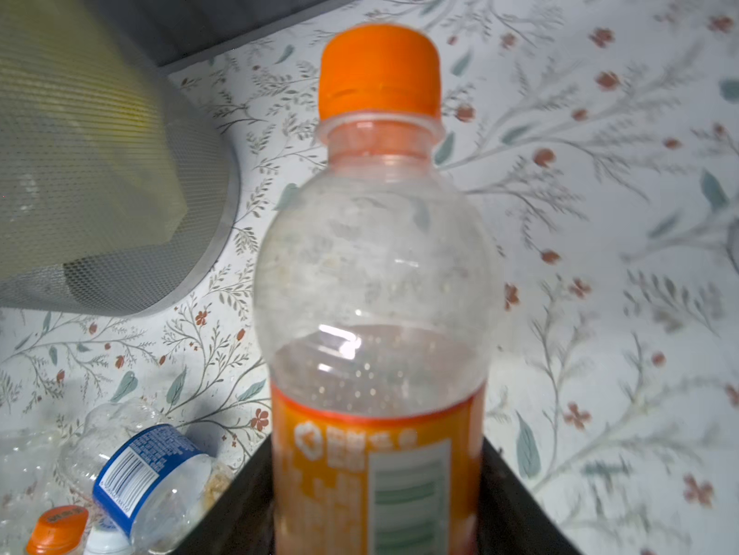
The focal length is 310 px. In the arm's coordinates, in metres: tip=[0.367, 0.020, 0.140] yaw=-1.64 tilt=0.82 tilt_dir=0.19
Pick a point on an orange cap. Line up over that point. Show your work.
Orange cap: pixel (380, 64)
Going straight down, the gripper lands at: (382, 449)
Error right in the picture ≈ 0.012 m
Error up in the picture ≈ 0.081 m
Picture right, in the arm's axes = (cos(yaw), sin(yaw)) = (cos(-1.64), sin(-1.64)) = (-0.069, -0.998)
Picture up, in the arm's axes = (-sin(yaw), cos(yaw)) = (0.998, -0.069)
Move = error right × picture right + error up × picture up = 0.012 × (-0.069, -0.998) + 0.081 × (0.998, -0.069) = (0.080, -0.018) m
New position = tip + move = (0.367, 0.020) + (0.080, -0.018) = (0.447, 0.002) m
Distance to move = √(0.080² + (-0.018)²) = 0.082 m
Lined up before moving (within 0.02 m)? 0.082 ≥ 0.02, so no
